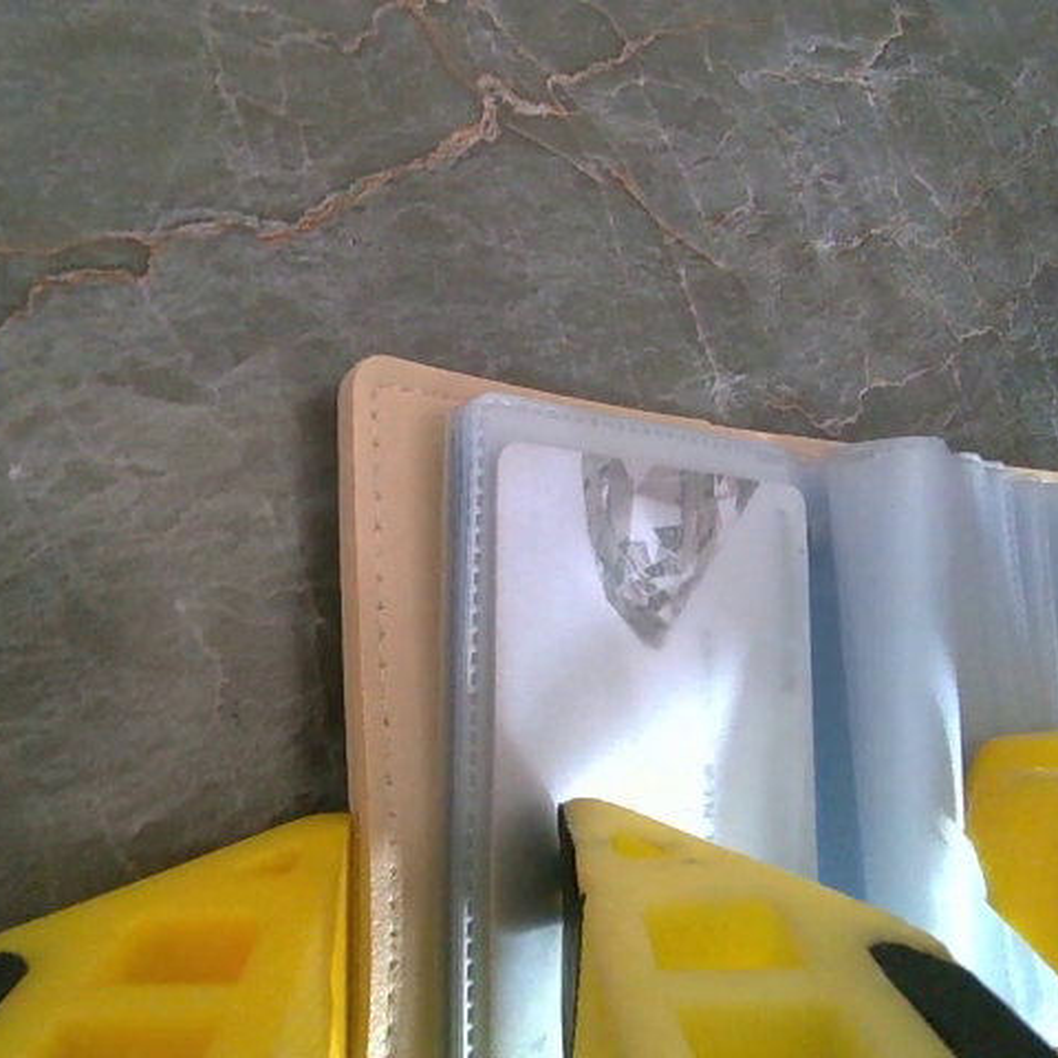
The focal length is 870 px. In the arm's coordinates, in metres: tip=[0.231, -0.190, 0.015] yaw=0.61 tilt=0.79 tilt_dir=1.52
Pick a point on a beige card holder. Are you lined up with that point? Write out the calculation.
Beige card holder: at (395, 402)
Spot straight below the gripper: (467, 851)
Gap right in the image ≈ -0.007 m
Gap up in the image ≈ 0.050 m
Image right, in the arm's axes = (cos(yaw), sin(yaw)) = (cos(0.61), sin(0.61)) = (0.820, 0.573)
Image up, in the arm's axes = (-sin(yaw), cos(yaw)) = (-0.573, 0.820)
Move = gap right × image right + gap up × image up = -0.007 × (0.820, 0.573) + 0.050 × (-0.573, 0.820) = (-0.034, 0.037) m
Target = tip + move = (0.231, -0.190) + (-0.034, 0.037) = (0.197, -0.153) m
Length of the move = √((-0.034)² + 0.037²) = 0.050 m
Lined up (within 0.02 m)? 0.050 ≥ 0.02, so no
